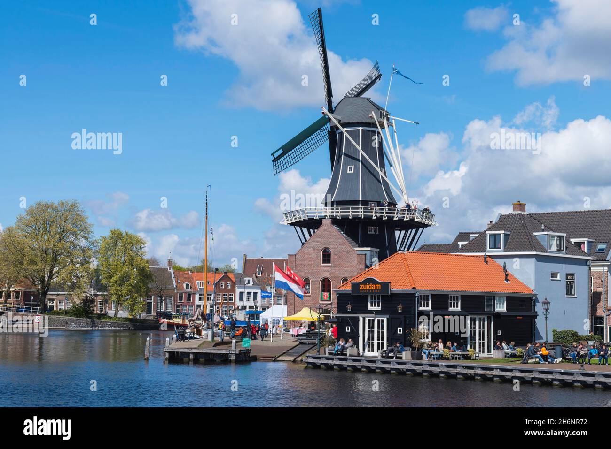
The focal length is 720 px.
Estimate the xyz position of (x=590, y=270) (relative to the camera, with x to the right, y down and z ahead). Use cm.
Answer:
(2354, 377, 5966)

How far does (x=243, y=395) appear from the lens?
3319 cm

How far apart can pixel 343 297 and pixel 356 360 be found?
5592mm

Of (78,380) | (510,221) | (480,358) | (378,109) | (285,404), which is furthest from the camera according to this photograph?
(378,109)

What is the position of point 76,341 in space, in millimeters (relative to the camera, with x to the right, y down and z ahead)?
(-21309, 10907, 67312)

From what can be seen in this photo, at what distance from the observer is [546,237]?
177ft

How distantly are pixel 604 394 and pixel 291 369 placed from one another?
59.5 ft

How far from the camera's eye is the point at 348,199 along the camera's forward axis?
6525 centimetres

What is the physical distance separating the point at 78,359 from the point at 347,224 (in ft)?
88.1

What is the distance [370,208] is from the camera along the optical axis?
208 feet

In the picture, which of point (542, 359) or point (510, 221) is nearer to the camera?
point (542, 359)

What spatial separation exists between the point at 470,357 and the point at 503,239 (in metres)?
13.0

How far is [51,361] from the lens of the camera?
4684cm

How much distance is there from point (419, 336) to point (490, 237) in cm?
1477

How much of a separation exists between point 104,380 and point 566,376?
77.0 ft

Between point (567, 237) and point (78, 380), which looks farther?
point (567, 237)

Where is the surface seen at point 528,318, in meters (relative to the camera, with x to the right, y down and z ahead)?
(15.22, 6.45, 49.28)

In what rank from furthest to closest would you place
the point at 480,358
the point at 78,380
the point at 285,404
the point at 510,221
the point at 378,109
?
the point at 378,109 → the point at 510,221 → the point at 480,358 → the point at 78,380 → the point at 285,404

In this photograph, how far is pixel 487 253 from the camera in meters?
54.8

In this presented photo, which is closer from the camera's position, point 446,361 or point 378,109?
point 446,361

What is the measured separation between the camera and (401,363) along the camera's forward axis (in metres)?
40.7

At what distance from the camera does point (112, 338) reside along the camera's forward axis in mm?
74188

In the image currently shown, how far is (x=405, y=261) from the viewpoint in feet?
154
